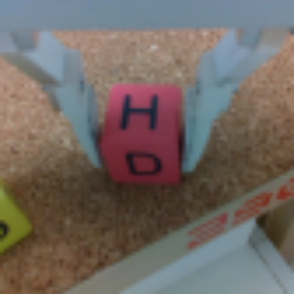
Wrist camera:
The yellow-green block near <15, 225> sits 16.7 cm from the camera.
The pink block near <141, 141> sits 16.5 cm from the camera.
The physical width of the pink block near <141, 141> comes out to 3.4 cm.
